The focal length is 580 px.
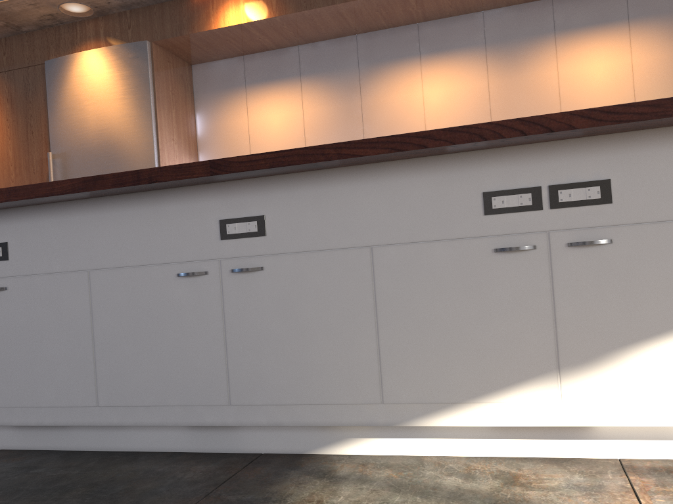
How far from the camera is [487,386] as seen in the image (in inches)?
66.5

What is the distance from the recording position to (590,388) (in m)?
1.61

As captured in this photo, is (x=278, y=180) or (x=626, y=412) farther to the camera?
(x=278, y=180)

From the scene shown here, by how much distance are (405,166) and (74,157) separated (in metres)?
3.69

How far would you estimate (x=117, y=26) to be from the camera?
14.7 feet

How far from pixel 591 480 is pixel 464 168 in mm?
910

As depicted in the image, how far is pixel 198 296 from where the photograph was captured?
1.94m

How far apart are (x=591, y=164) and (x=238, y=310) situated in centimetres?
116

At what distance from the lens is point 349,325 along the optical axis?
5.90ft

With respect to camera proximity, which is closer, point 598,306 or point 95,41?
point 598,306

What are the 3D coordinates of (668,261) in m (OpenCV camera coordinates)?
(0.82, -0.01, 1.56)

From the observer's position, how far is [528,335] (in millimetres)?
1657

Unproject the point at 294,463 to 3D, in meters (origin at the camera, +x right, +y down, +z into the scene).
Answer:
(-0.21, 0.62, 1.81)

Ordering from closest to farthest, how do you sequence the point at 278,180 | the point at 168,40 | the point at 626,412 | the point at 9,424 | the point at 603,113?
the point at 603,113 < the point at 626,412 < the point at 278,180 < the point at 9,424 < the point at 168,40

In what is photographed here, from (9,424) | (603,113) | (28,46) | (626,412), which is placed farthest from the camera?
(28,46)

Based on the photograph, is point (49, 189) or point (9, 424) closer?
point (49, 189)

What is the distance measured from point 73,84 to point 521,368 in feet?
14.1

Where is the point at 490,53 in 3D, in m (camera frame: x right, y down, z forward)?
(0.95, -1.55, 4.27)

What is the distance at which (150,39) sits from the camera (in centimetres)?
441

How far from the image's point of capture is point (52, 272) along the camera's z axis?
6.88ft

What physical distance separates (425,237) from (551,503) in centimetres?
78

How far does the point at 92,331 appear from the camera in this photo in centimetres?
205

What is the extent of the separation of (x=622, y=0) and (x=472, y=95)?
3.86 ft
